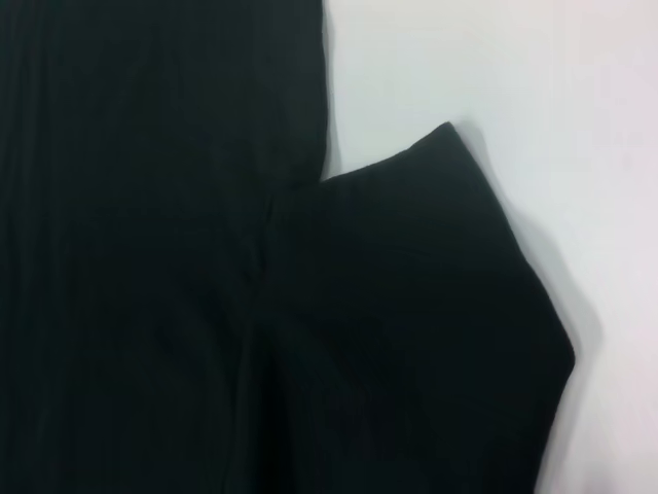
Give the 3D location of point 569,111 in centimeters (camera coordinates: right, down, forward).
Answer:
(8.4, -4.9, 22.5)

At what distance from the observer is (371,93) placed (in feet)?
0.906

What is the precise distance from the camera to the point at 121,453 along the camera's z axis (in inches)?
11.45

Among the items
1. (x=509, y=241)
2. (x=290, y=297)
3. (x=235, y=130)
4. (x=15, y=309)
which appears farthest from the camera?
(x=15, y=309)

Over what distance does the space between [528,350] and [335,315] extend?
0.253 feet

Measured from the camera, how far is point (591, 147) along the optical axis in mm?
217

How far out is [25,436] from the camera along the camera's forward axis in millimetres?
329

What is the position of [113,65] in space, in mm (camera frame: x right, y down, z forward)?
(-135, -112, 382)

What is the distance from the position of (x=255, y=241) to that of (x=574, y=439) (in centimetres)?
15.5

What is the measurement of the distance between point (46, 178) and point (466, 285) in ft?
0.923

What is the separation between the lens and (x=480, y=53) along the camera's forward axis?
0.827ft

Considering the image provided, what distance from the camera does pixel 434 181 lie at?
24.5 cm

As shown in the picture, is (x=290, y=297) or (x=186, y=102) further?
(x=186, y=102)

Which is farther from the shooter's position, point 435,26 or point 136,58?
point 136,58

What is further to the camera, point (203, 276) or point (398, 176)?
point (203, 276)

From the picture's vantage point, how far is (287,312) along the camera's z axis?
262 mm

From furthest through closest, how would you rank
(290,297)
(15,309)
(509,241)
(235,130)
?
1. (15,309)
2. (235,130)
3. (290,297)
4. (509,241)

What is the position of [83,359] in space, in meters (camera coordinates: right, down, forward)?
(-0.129, 0.057, 0.322)

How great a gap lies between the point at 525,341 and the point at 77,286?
0.242 m

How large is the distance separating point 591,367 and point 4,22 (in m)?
0.480

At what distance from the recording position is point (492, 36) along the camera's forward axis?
251 millimetres

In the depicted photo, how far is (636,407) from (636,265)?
44 millimetres

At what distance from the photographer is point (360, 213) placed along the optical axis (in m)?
0.258
